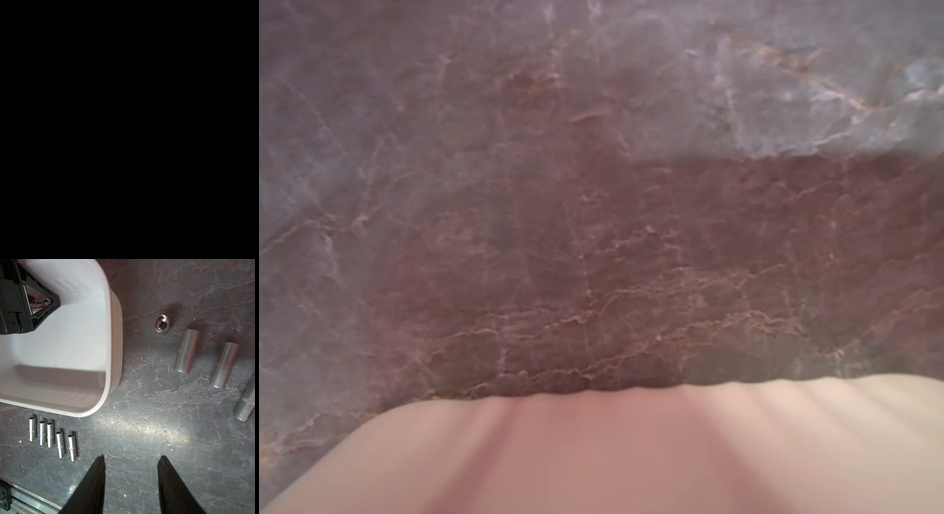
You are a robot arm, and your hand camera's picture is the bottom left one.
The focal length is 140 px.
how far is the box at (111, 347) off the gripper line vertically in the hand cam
2.2 inches up
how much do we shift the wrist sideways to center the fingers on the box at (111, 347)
0.8 inches to the left
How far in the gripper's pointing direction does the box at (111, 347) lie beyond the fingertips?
3.2 inches
